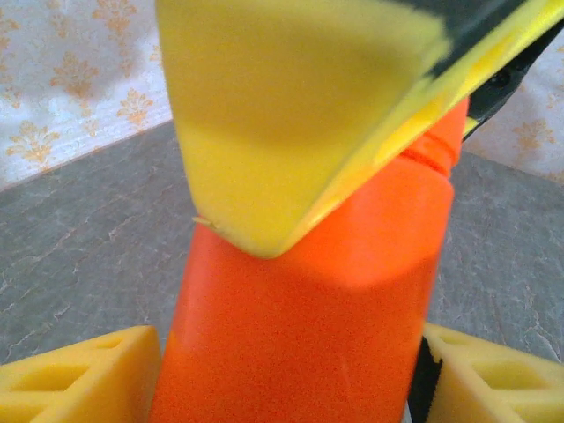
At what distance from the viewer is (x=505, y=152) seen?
57.8 centimetres

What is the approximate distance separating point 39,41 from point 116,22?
3.90 inches

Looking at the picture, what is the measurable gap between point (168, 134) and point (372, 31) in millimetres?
536

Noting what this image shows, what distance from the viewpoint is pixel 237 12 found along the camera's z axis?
0.035m

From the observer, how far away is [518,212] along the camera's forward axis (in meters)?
0.444

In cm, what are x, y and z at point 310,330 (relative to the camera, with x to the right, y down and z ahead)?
(0.5, 1.9, 5.5)

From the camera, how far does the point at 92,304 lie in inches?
11.52

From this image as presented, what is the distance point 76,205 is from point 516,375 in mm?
423

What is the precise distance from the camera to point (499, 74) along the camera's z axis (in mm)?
100

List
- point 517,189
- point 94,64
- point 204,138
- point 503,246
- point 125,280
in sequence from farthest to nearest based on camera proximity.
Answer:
point 517,189 → point 94,64 → point 503,246 → point 125,280 → point 204,138

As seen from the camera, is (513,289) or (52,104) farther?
(52,104)

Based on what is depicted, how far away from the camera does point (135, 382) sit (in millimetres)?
78

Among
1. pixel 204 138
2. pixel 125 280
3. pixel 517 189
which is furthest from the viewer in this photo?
pixel 517 189

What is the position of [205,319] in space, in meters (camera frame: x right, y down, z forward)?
(-0.013, 0.019, 0.060)

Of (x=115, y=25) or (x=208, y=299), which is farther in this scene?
(x=115, y=25)

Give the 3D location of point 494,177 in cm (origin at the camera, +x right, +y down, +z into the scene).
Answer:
(31.9, -5.1, 50.6)

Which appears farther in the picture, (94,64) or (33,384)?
(94,64)

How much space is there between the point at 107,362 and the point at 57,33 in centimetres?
44.6

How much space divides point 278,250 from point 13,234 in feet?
1.298

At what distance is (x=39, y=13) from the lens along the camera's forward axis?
364mm

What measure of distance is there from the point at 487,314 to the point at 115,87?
1.690 ft

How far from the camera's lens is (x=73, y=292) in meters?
0.300

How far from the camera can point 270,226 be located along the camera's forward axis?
0.160 ft
